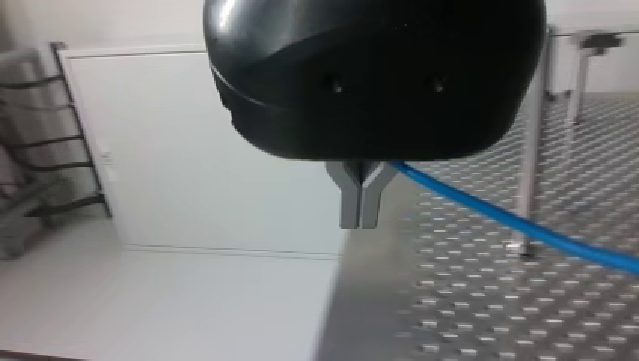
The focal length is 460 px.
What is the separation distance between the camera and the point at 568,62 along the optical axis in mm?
1110

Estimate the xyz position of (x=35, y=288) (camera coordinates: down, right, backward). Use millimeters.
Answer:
(312, -964, -1530)

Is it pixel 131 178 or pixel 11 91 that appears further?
pixel 11 91

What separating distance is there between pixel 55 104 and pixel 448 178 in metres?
1.736

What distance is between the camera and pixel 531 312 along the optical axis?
0.916ft

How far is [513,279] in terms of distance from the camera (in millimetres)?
308

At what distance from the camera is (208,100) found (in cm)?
135.3

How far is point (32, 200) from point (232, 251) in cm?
82.7

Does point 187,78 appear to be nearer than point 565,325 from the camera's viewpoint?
No

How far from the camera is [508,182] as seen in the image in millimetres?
444

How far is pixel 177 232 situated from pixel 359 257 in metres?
1.389

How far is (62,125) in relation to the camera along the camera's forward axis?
1762 mm

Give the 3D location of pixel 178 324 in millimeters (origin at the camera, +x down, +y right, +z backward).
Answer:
(372, -419, -1318)

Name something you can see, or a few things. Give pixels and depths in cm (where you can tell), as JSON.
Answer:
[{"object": "post", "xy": [529, 151], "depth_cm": 30.4}, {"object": "blue cable", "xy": [519, 226]}]

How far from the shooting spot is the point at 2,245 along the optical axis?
5.531 ft

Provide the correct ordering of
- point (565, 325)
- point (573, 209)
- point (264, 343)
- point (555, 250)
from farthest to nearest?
1. point (264, 343)
2. point (573, 209)
3. point (555, 250)
4. point (565, 325)

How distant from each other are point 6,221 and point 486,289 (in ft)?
6.036

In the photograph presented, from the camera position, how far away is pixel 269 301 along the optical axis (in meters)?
1.377
